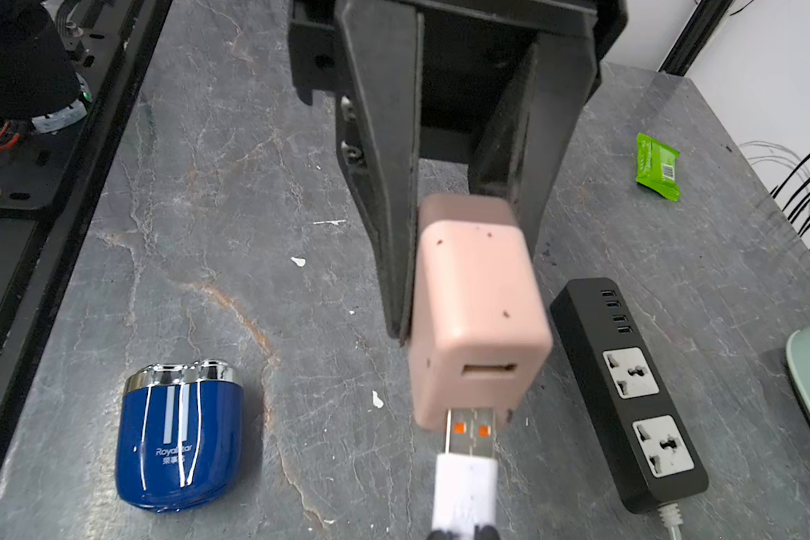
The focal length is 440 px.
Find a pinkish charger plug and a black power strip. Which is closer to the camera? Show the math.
Pinkish charger plug: pixel (479, 318), depth ≈ 9.0 cm
Black power strip: pixel (653, 462), depth ≈ 28.8 cm
Comparison: 9.0 < 28.8
Answer: pinkish charger plug
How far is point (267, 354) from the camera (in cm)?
28.6
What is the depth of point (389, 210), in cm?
11.4
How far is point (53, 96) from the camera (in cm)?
30.7
